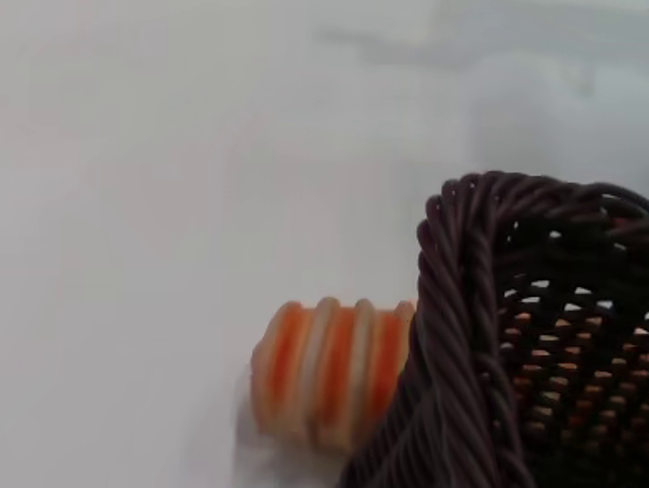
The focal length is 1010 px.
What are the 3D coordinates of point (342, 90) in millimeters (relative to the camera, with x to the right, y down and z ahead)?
(11, -91, 603)

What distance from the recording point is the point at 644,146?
0.558 m

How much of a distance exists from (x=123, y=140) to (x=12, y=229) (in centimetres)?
8.7

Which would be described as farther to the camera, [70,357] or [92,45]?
[92,45]

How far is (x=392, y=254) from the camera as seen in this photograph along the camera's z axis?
51.0 centimetres

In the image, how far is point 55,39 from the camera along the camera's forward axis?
2.143 ft

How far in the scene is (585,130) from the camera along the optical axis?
1.870 ft

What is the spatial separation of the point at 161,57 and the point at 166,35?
0.023m

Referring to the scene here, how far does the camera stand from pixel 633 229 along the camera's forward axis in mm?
338

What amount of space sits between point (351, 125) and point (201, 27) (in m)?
0.140

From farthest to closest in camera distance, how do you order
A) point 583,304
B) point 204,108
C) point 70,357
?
point 204,108, point 70,357, point 583,304

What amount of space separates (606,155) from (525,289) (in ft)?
0.736

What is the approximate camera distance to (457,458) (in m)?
0.255

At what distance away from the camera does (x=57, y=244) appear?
523mm

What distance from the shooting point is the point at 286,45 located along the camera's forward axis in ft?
2.089

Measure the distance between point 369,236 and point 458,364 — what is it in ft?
0.824

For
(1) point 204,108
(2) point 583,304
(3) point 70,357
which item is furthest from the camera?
(1) point 204,108

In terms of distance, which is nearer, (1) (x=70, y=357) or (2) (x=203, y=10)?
(1) (x=70, y=357)

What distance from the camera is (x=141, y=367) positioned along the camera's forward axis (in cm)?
46.6

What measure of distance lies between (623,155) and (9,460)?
0.350 m

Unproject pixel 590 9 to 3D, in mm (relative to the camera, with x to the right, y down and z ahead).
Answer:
(165, -147, 648)

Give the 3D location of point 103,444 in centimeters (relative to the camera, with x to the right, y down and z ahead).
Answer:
(-9.6, 8.8, 43.8)

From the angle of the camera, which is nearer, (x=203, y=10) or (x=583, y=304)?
(x=583, y=304)
